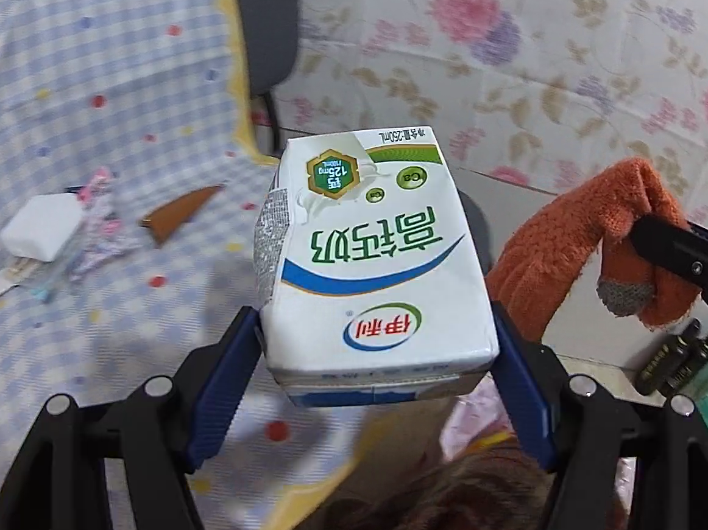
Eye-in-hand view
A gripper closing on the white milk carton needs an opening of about 2.8 inches.
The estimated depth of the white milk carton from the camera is 4.7 inches.
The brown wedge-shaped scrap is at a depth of 14.3 inches.
